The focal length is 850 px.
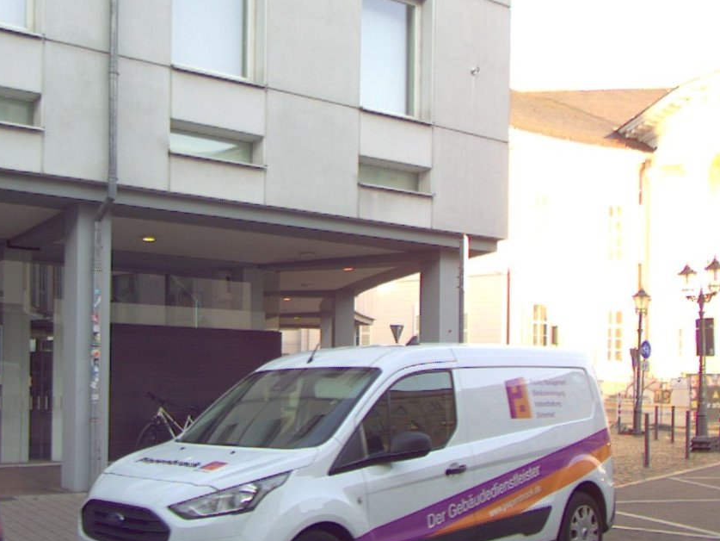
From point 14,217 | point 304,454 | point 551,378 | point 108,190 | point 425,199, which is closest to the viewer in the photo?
point 304,454

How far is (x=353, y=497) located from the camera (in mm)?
5227

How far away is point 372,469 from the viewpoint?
5.36m

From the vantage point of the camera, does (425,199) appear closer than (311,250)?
Yes

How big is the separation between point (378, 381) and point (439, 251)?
897cm

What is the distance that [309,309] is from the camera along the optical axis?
27.0 meters

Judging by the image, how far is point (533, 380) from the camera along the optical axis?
279 inches

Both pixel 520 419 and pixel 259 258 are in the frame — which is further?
pixel 259 258

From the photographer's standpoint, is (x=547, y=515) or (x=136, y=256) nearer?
(x=547, y=515)

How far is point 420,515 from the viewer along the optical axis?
5625mm

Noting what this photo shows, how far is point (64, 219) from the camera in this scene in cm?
1045

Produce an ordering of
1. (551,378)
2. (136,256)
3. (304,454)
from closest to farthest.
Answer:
(304,454) → (551,378) → (136,256)

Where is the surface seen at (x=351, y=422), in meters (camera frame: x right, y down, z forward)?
(-0.06, 0.92, 5.36)

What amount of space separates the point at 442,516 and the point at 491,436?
2.63 ft

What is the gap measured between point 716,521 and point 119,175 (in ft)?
25.0

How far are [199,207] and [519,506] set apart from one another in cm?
619

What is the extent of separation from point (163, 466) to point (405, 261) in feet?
40.2

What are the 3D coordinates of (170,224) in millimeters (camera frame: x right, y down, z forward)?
(-2735, -665, 12172)

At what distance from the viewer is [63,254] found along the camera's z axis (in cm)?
1031

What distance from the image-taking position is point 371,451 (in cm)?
541

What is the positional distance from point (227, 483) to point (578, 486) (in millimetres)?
3823

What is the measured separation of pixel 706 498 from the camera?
37.3 feet

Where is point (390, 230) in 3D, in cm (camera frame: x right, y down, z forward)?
(42, -58, 1348)
